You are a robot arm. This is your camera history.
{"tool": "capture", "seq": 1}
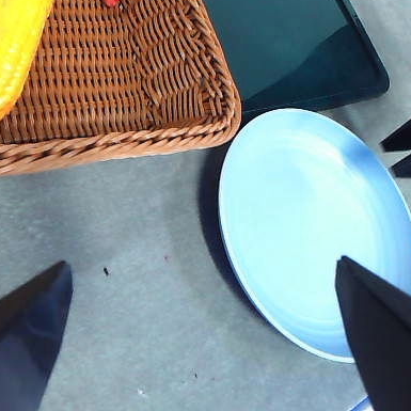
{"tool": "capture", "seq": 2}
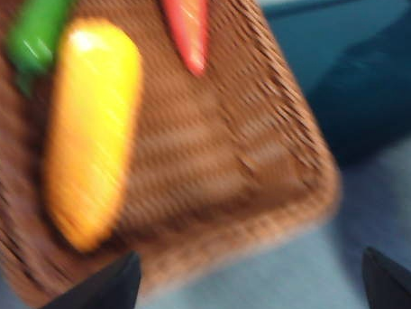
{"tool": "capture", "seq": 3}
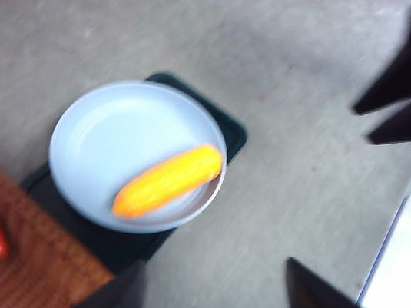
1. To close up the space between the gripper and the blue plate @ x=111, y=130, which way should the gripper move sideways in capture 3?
Left.
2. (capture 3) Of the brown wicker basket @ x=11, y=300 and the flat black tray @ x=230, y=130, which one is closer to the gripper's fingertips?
The brown wicker basket.
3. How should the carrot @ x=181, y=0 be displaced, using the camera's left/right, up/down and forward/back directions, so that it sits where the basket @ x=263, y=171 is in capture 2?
Right: 61 millimeters, down: 128 millimeters and back: 6 millimeters.
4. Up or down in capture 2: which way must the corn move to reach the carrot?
Up.
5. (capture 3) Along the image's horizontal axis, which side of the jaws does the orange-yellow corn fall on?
Left.
